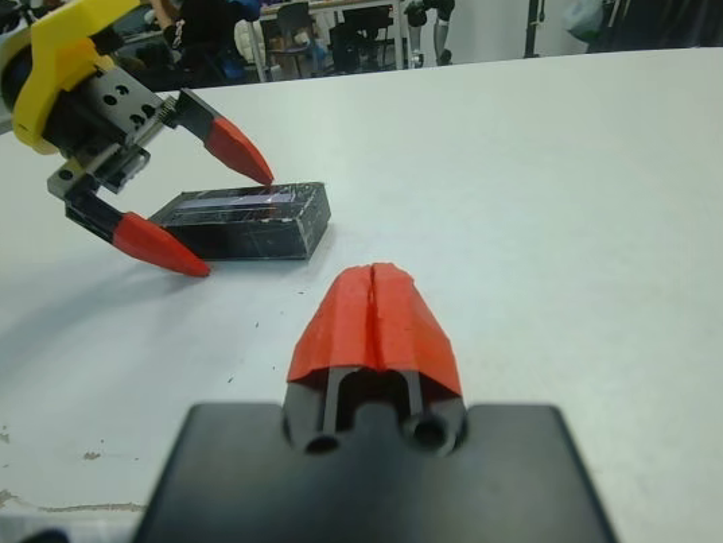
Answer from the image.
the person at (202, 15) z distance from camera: 258 centimeters
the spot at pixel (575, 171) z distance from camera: 30 centimeters
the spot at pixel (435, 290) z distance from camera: 21 centimeters
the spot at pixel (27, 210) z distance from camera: 38 centimeters
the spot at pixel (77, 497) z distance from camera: 14 centimeters
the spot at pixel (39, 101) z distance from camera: 21 centimeters
